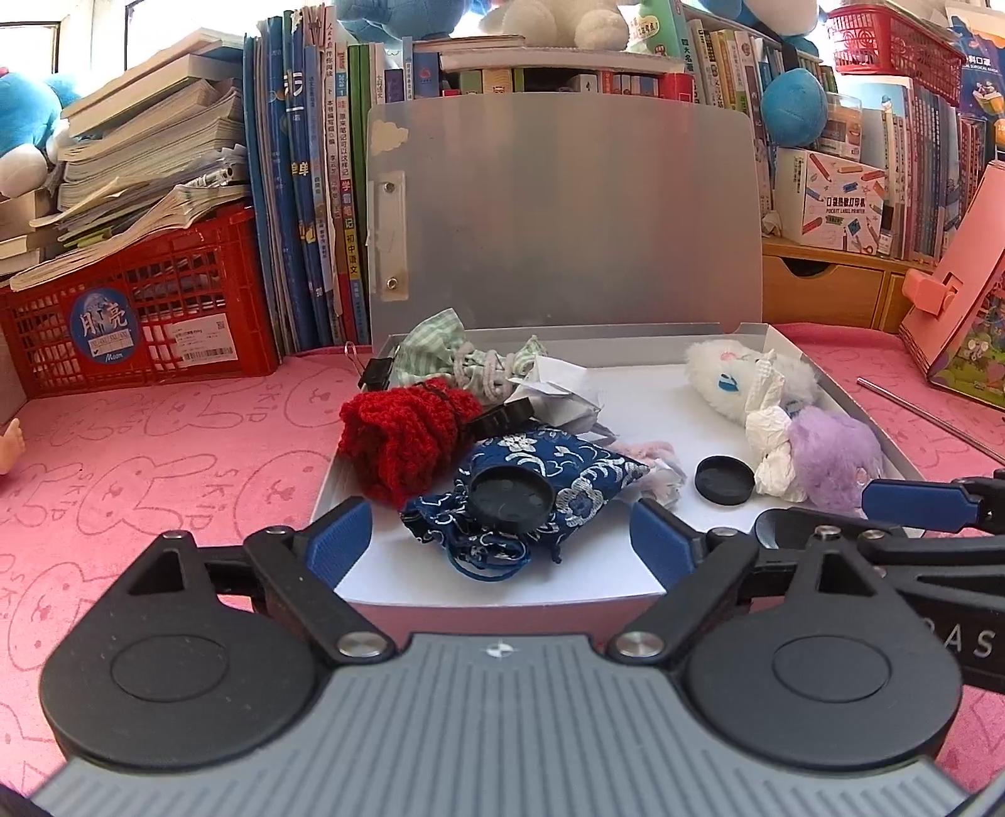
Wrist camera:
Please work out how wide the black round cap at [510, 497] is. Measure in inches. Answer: Looks like 1.3in.
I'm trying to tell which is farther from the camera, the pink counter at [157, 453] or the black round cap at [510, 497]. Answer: The pink counter lies farther out.
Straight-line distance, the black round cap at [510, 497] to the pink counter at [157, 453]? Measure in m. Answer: Roughly 0.254m.
